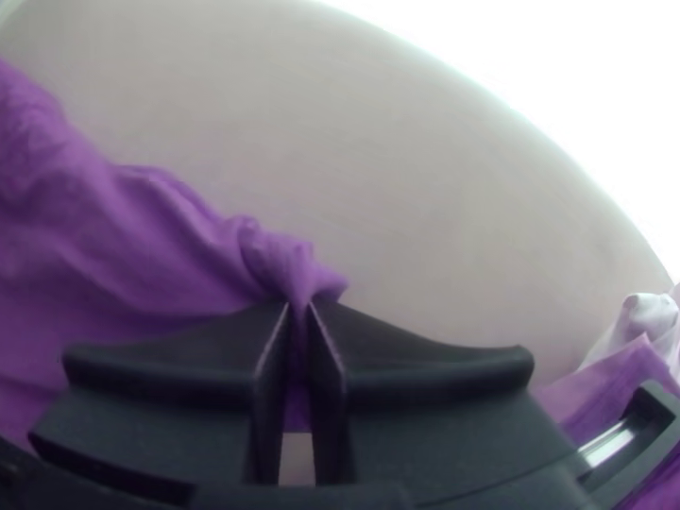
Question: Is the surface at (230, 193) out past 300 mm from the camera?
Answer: No.

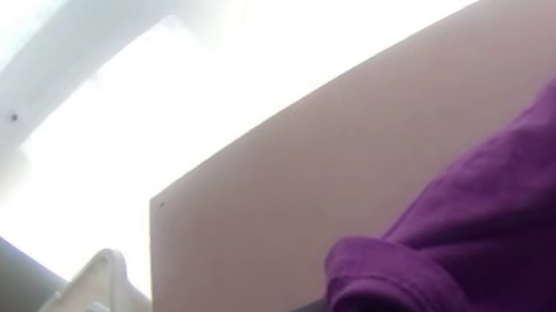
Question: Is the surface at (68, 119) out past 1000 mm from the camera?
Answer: No.

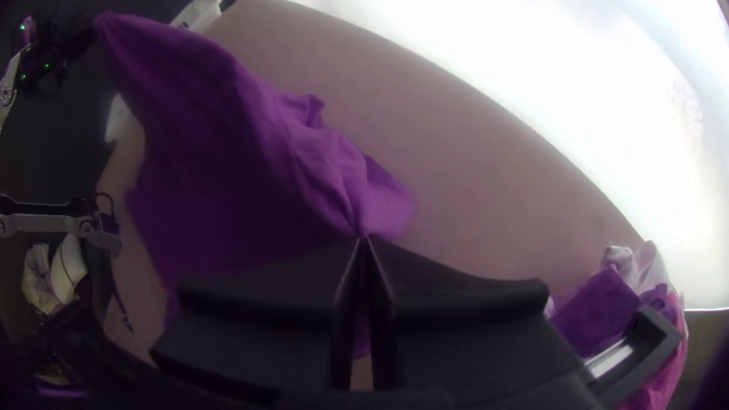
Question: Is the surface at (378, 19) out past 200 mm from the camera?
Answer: Yes.

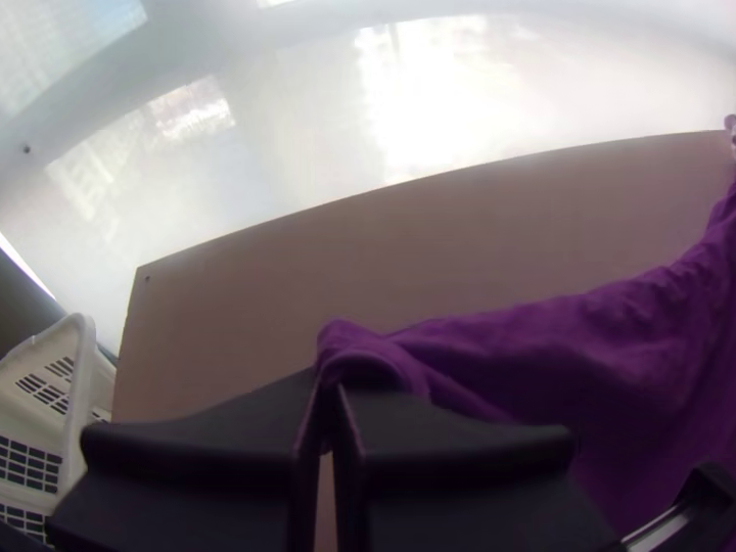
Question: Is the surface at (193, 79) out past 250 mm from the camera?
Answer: Yes.

